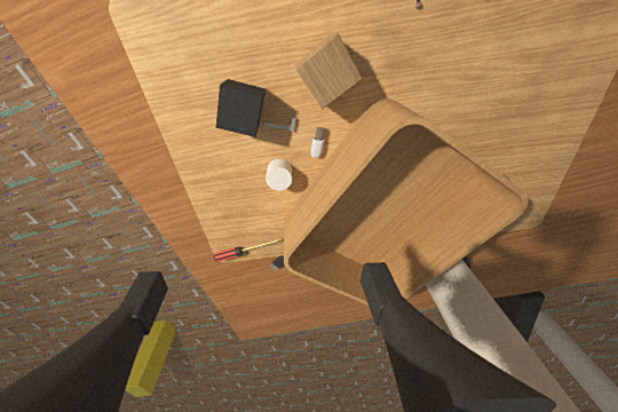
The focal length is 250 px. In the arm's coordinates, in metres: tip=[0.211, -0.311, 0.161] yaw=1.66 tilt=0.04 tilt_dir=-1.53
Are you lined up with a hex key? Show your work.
Hex key: at (280, 125)
Spot straight below the gripper: (278, 120)
Offset right in the picture ≈ 0.003 m
Offset up in the picture ≈ -0.003 m
Picture right, in the arm's axes = (cos(yaw), sin(yaw)) = (cos(1.66), sin(1.66)) = (-0.089, 0.996)
Picture up, in the arm's axes = (-sin(yaw), cos(yaw)) = (-0.996, -0.089)
Move = offset right × picture right + offset up × picture up = 0.003 × (-0.089, 0.996) + (-0.003) × (-0.996, -0.089) = (0.003, 0.003) m
Goal = tip + move = (0.211, -0.311) + (0.003, 0.003) = (0.214, -0.308) m
Distance to move = √(0.003² + 0.003²) = 0.004 m
Lined up (within 0.02 m)? 0.004 < 0.02, so yes
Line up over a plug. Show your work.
Plug: at (317, 142)
Spot straight below the gripper: (278, 120)
Offset right in the picture ≈ 0.050 m
Offset up in the picture ≈ -0.026 m
Picture right, in the arm's axes = (cos(yaw), sin(yaw)) = (cos(1.66), sin(1.66)) = (-0.089, 0.996)
Picture up, in the arm's axes = (-sin(yaw), cos(yaw)) = (-0.996, -0.089)
Move = offset right × picture right + offset up × picture up = 0.050 × (-0.089, 0.996) + (-0.026) × (-0.996, -0.089) = (0.021, 0.052) m
Goal = tip + move = (0.211, -0.311) + (0.021, 0.052) = (0.232, -0.259) m
Distance to move = √(0.021² + 0.052²) = 0.056 m
Lined up before the move (within 0.02 m)? 0.056 ≥ 0.02, so no
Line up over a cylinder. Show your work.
Cylinder: at (279, 174)
Spot straight below the gripper: (278, 120)
Offset right in the picture ≈ -0.001 m
Offset up in the picture ≈ -0.062 m
Picture right, in the arm's axes = (cos(yaw), sin(yaw)) = (cos(1.66), sin(1.66)) = (-0.089, 0.996)
Picture up, in the arm's axes = (-sin(yaw), cos(yaw)) = (-0.996, -0.089)
Move = offset right × picture right + offset up × picture up = -0.001 × (-0.089, 0.996) + (-0.062) × (-0.996, -0.089) = (0.062, 0.005) m
Goal = tip + move = (0.211, -0.311) + (0.062, 0.005) = (0.273, -0.306) m
Distance to move = √(0.062² + 0.005²) = 0.062 m
Lined up before the move (within 0.02 m)? 0.062 ≥ 0.02, so no
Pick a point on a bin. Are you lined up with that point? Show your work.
Bin: at (395, 205)
Spot straight below the gripper: (278, 120)
Offset right in the picture ≈ 0.177 m
Offset up in the picture ≈ -0.133 m
Picture right, in the arm's axes = (cos(yaw), sin(yaw)) = (cos(1.66), sin(1.66)) = (-0.089, 0.996)
Picture up, in the arm's axes = (-sin(yaw), cos(yaw)) = (-0.996, -0.089)
Move = offset right × picture right + offset up × picture up = 0.177 × (-0.089, 0.996) + (-0.133) × (-0.996, -0.089) = (0.117, 0.188) m
Goal = tip + move = (0.211, -0.311) + (0.117, 0.188) = (0.328, -0.123) m
Distance to move = √(0.117² + 0.188²) = 0.221 m
Lined up (within 0.02 m)? 0.221 ≥ 0.02, so no
